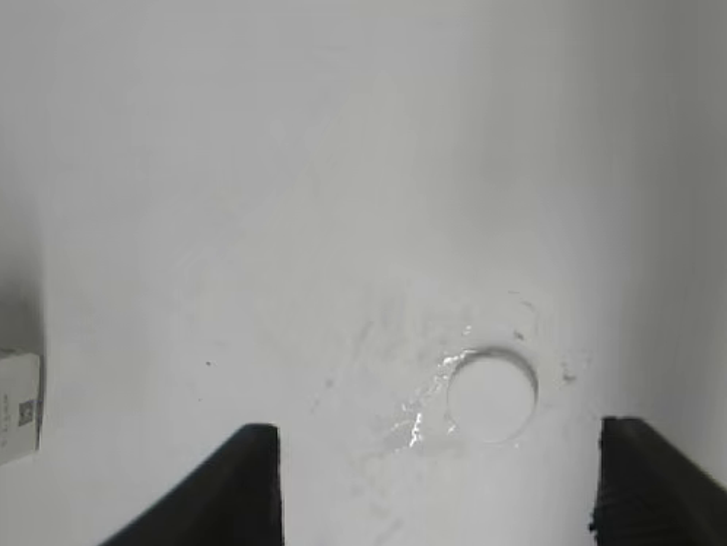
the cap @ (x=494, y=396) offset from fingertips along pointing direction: 17.5 cm.
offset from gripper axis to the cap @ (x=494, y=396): Right: 2.7 cm / down: 8.8 cm.
